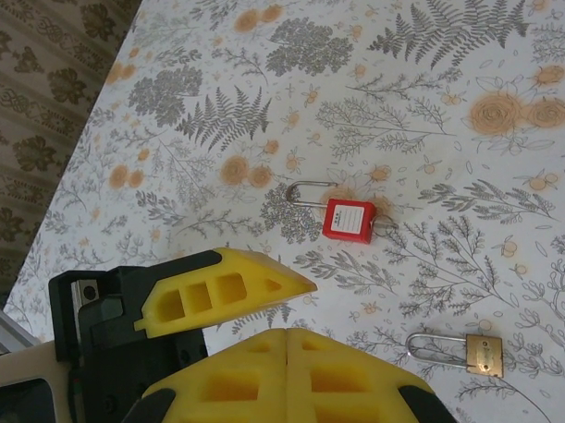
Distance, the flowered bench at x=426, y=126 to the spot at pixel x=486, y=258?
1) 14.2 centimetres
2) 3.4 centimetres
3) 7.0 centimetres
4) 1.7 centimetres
1
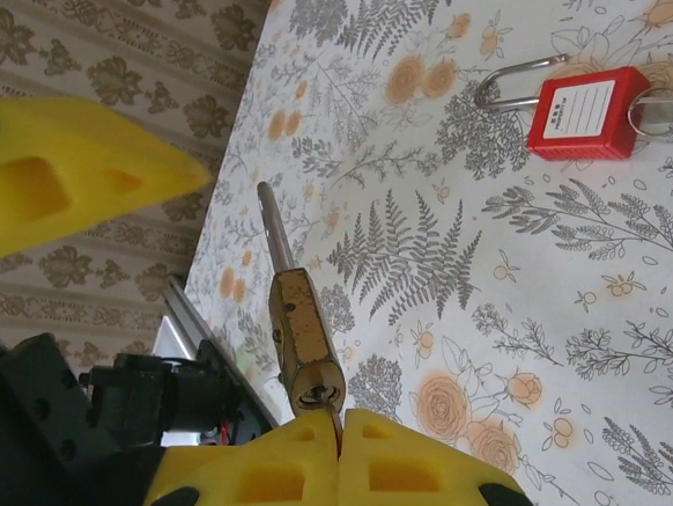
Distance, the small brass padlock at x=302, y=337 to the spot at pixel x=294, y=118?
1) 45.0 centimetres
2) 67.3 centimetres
1
